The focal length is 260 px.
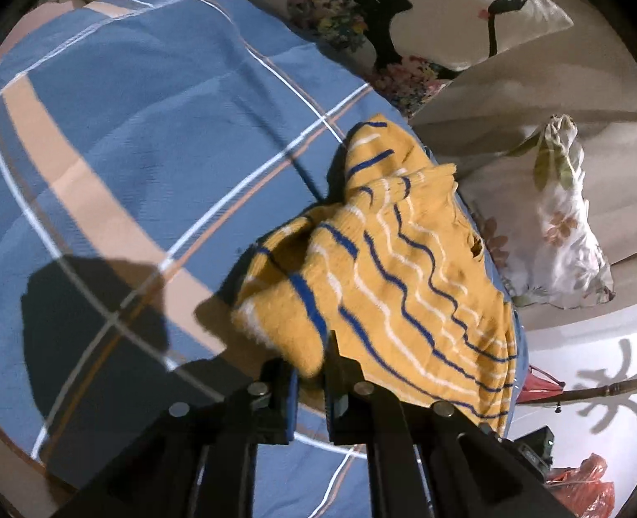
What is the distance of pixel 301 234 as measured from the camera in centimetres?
15.8

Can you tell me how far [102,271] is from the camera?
0.312 feet

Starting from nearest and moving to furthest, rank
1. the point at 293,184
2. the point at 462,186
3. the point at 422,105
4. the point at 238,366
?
the point at 238,366, the point at 293,184, the point at 422,105, the point at 462,186

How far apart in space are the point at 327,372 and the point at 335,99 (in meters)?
0.257

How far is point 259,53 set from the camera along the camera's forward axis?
18.5cm

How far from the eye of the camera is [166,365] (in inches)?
4.17

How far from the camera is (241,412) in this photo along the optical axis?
0.212ft

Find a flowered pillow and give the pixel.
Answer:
[439,21]

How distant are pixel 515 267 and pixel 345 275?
0.514 m

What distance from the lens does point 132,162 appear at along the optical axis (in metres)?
0.113

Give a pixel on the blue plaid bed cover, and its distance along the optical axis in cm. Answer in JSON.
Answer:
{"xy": [146, 134], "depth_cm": 11.9}

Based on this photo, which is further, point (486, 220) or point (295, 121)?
point (486, 220)

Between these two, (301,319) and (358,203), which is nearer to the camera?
(301,319)

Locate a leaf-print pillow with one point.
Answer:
(565, 222)

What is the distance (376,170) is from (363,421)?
7.41 inches

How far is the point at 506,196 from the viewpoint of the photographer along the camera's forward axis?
13.57 inches

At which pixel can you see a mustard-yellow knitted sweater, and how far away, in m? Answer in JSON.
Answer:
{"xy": [397, 281], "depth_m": 0.179}

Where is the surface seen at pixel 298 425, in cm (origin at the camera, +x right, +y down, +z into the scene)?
(-1.3, 10.6, 14.0)

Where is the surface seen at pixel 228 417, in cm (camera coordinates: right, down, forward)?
(-2.6, 4.6, 6.1)

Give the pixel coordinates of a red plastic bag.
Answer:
(594, 491)

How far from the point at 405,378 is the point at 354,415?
0.406 feet

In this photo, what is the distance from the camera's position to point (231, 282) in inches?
5.47
